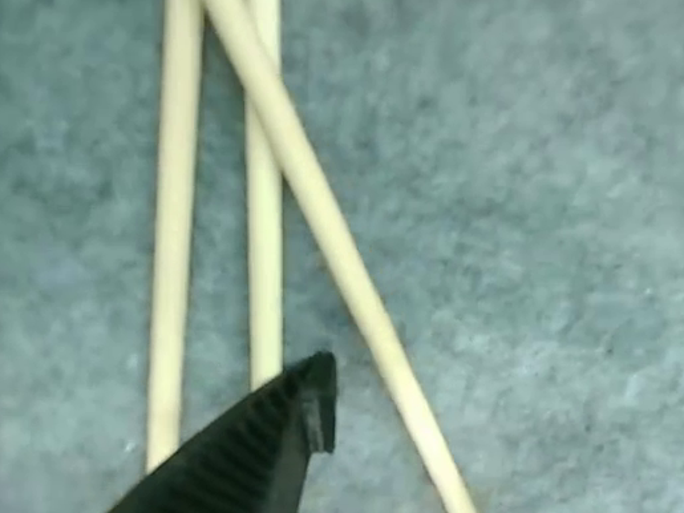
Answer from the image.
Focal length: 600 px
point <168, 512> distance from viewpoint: 3.4 inches
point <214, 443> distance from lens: 3.9 inches
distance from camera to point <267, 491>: 3.7 inches
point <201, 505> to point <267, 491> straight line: 0.4 inches
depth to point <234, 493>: 3.6 inches
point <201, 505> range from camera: 3.5 inches
